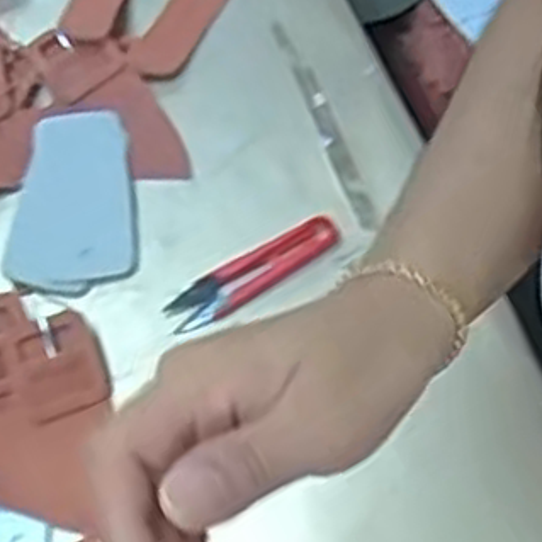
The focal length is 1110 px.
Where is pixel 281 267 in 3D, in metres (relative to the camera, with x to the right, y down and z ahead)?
(0.005, -0.002, 0.601)

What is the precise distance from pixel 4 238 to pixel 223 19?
0.186 meters

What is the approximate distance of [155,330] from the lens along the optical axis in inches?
23.57

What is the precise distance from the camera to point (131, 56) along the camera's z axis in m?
0.655

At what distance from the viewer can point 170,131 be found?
0.644m

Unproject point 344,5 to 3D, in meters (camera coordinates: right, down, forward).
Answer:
(0.044, -0.158, 0.667)

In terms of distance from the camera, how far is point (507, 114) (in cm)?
40.9

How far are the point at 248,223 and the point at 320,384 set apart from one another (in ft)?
1.009

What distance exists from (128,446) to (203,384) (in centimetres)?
2.8

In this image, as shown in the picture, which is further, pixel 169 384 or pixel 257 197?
pixel 257 197

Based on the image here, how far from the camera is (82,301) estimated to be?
0.604m

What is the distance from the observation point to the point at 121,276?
609 millimetres

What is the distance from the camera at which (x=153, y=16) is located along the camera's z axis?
671 mm

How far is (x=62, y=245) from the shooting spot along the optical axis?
611 mm

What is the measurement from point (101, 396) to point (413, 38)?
459 millimetres

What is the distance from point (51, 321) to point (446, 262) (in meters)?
0.272

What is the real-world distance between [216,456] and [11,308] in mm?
321

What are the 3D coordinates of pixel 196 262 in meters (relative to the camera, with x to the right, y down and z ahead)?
(-0.041, -0.005, 0.609)

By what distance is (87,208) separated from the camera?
620 mm
